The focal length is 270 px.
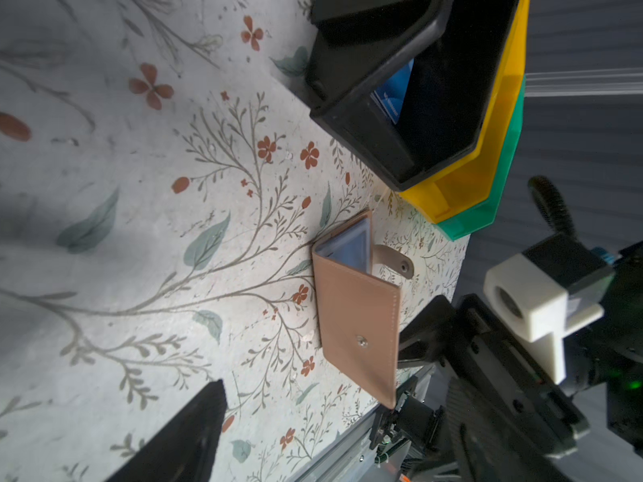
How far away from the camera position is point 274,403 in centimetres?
21.6

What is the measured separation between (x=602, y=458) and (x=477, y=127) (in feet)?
2.590

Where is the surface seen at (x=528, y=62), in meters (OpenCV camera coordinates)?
(0.519, -0.418, 0.651)

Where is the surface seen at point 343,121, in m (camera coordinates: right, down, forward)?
(0.012, -0.059, 0.142)

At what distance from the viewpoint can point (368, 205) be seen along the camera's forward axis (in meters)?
0.254

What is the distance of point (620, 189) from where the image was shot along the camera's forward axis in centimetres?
57.6

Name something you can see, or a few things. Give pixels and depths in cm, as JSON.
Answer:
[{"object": "tan card holder", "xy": [356, 317], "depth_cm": 19.5}]

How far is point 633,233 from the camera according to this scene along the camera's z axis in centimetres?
55.6

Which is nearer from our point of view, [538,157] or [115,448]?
[115,448]

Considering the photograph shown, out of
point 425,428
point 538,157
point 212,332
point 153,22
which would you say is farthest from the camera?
point 538,157

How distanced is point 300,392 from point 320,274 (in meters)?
0.111

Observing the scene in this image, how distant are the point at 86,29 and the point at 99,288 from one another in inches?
3.31

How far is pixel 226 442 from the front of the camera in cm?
18.6

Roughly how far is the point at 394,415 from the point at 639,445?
13.93 inches

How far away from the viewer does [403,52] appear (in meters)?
0.114

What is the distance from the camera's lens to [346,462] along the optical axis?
377 millimetres

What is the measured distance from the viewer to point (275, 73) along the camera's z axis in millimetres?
146

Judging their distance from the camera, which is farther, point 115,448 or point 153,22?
point 115,448
